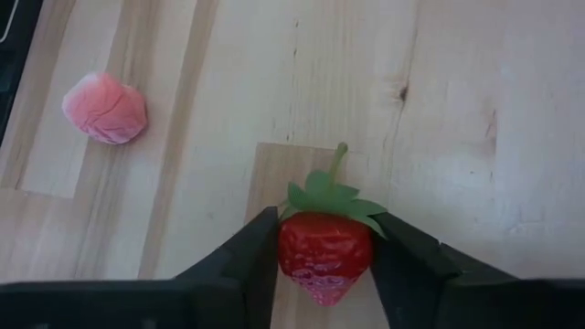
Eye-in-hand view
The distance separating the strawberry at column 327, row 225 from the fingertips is 17 mm.
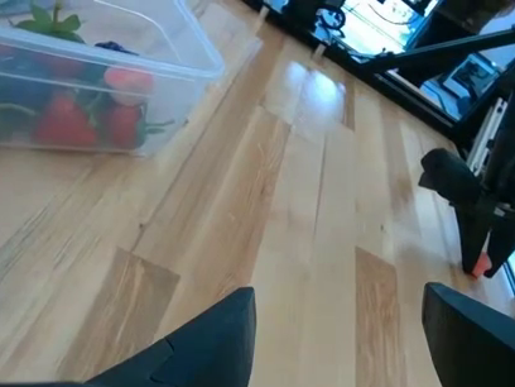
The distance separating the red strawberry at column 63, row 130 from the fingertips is 217 mm.
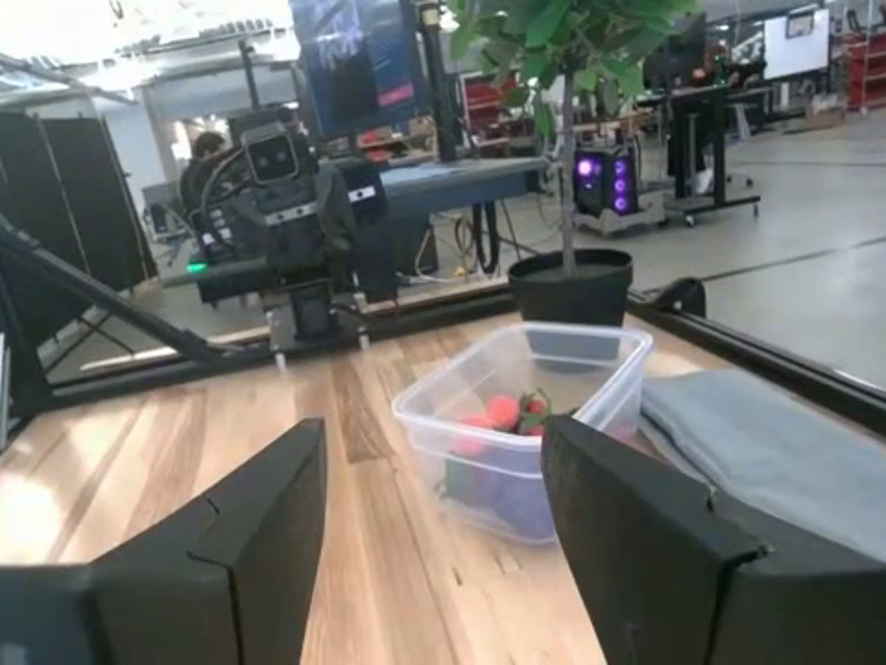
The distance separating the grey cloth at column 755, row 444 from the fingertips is 381 mm.
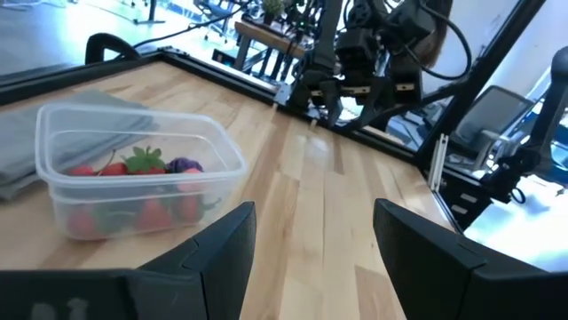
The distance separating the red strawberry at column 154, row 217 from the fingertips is 210 mm.
